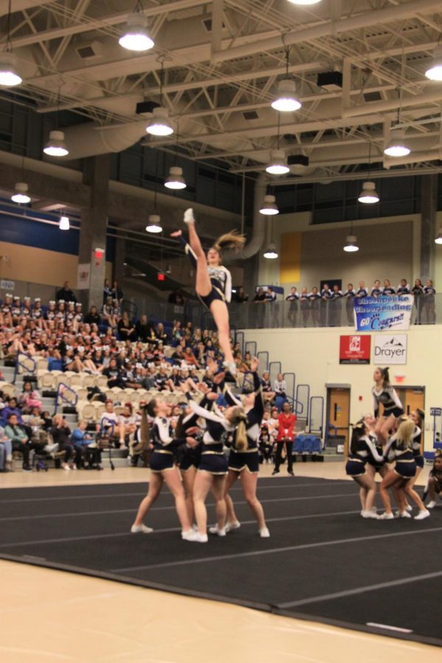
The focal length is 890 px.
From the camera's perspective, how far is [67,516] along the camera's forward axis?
42.6 ft

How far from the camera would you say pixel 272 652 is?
6.00 metres

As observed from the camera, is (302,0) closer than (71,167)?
Yes

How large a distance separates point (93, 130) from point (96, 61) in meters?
6.70

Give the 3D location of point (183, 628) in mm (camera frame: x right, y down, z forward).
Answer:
(-277, 2171, 6492)

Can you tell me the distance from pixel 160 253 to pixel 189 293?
2475 millimetres

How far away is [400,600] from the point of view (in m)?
7.80

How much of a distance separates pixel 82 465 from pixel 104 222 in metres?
14.4

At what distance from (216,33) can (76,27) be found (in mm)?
3698

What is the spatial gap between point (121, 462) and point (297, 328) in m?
14.1

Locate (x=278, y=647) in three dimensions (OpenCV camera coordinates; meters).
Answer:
(0.39, 2.17, 6.10)

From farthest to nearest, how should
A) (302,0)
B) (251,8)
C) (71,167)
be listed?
(71,167) → (251,8) → (302,0)

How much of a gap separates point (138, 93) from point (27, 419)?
37.4ft

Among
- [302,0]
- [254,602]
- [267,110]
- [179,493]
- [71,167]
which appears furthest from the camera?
[71,167]

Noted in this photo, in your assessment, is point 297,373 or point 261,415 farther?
point 297,373

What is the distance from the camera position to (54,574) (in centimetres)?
839

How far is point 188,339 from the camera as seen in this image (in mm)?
34500

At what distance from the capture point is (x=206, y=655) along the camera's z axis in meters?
5.88

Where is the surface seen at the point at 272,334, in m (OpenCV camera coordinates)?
(2.14, 0.14, 37.06)

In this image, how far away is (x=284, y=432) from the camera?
2327 centimetres

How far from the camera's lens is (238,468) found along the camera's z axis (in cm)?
1159

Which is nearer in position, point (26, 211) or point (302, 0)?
point (302, 0)

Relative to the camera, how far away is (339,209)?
41.0 metres
